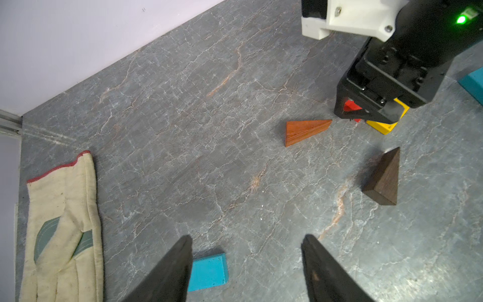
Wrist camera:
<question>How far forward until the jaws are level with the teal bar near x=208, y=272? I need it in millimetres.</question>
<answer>61 mm</answer>
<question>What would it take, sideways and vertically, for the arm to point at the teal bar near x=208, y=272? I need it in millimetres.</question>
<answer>Left by 44 mm, then down by 136 mm</answer>
